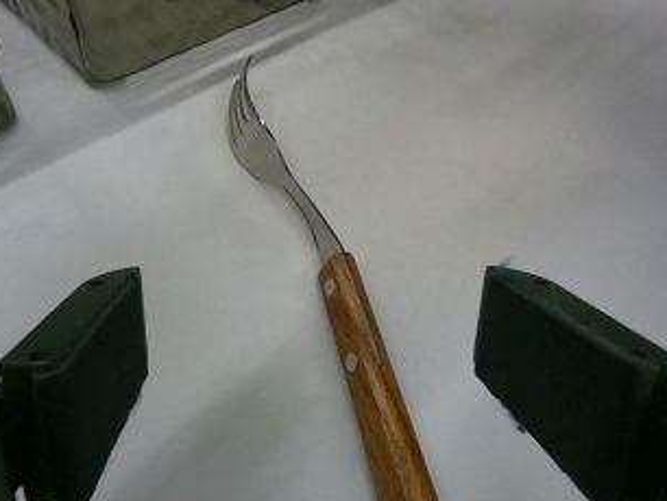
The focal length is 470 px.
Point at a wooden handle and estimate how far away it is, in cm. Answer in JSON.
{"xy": [408, 497], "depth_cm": 12.2}
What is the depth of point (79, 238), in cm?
16.9
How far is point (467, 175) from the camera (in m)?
0.207
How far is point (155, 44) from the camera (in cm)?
21.1
